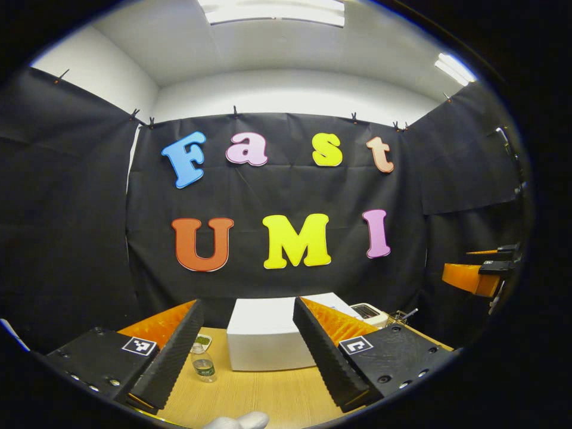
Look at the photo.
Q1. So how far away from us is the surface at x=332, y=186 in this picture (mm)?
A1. 976 millimetres

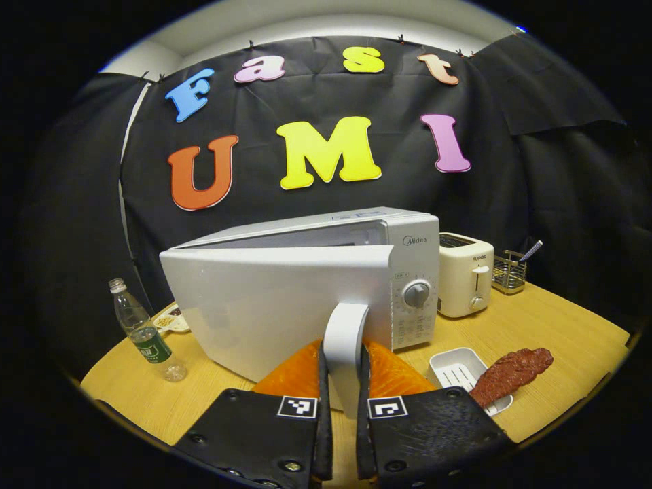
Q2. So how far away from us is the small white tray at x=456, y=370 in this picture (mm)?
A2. 216 millimetres

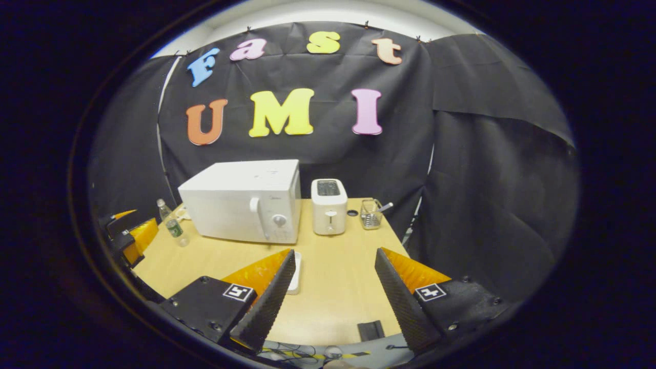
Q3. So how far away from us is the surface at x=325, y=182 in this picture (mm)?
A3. 718 millimetres

